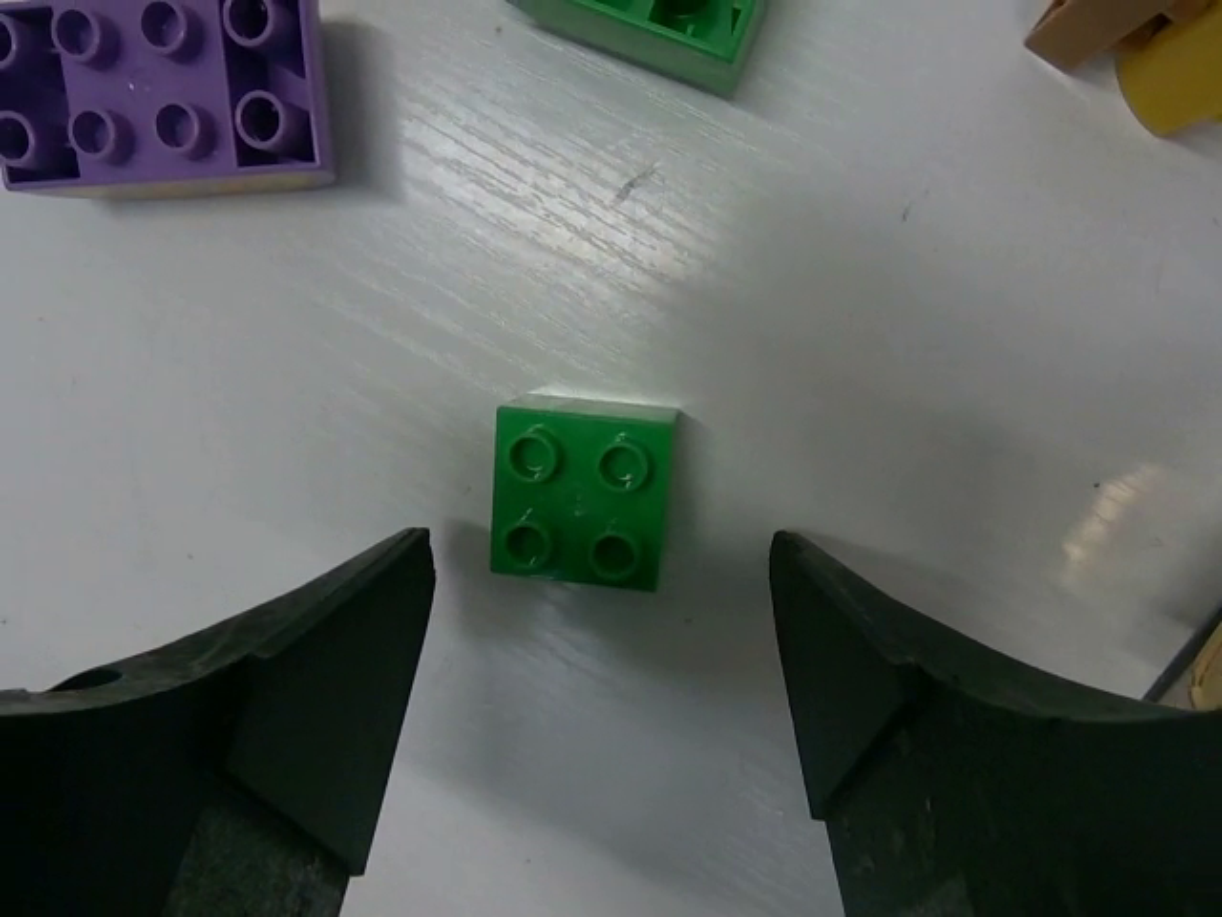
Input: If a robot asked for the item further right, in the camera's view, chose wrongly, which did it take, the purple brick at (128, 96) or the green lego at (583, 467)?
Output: The purple brick.
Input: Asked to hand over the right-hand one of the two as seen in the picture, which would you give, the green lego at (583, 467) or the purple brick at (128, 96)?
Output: The green lego.
